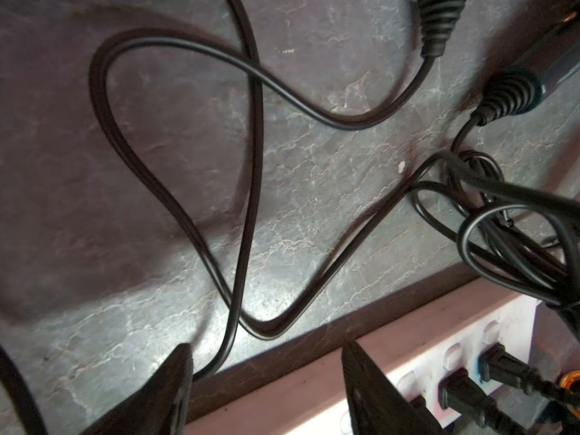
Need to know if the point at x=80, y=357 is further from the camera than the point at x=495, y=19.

no

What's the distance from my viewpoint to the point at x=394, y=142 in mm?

Looks like 160 mm.

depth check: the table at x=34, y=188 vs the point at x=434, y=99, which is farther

The point at x=434, y=99 lies farther out.

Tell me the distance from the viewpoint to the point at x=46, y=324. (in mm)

It's about 93 mm away.

